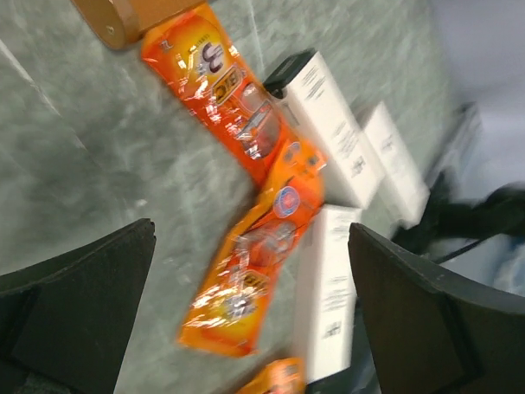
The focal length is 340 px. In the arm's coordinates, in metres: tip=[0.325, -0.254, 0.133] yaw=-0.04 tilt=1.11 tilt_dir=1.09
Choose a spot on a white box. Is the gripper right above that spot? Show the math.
White box: at (301, 86)
Spot straight below the gripper: (146, 220)
Offset right in the image ≈ 0.121 m
Offset up in the image ≈ 0.118 m
Image right, in the arm's axes = (cos(yaw), sin(yaw)) = (cos(-0.04), sin(-0.04)) = (0.999, -0.040)
Image up, in the arm's axes = (-sin(yaw), cos(yaw)) = (0.040, 0.999)
Move = offset right · image right + offset up · image up = 0.121 · (0.999, -0.040) + 0.118 · (0.040, 0.999) = (0.126, 0.113) m
Target = tip + move = (0.325, -0.254) + (0.126, 0.113) = (0.451, -0.141) m
Length of the move = √(0.126² + 0.113²) = 0.169 m
Lined up (within 0.02 m)? 0.169 ≥ 0.02, so no
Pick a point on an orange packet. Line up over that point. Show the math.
Orange packet: at (189, 49)
Spot straight below the gripper: (146, 220)
Offset right in the image ≈ 0.018 m
Offset up in the image ≈ 0.123 m
Image right, in the arm's axes = (cos(yaw), sin(yaw)) = (cos(-0.04), sin(-0.04)) = (0.999, -0.040)
Image up, in the arm's axes = (-sin(yaw), cos(yaw)) = (0.040, 0.999)
Move = offset right · image right + offset up · image up = 0.018 · (0.999, -0.040) + 0.123 · (0.040, 0.999) = (0.023, 0.122) m
Target = tip + move = (0.325, -0.254) + (0.023, 0.122) = (0.348, -0.132) m
Length of the move = √(0.023² + 0.122²) = 0.124 m
Lined up already (within 0.02 m)? 0.124 ≥ 0.02, so no
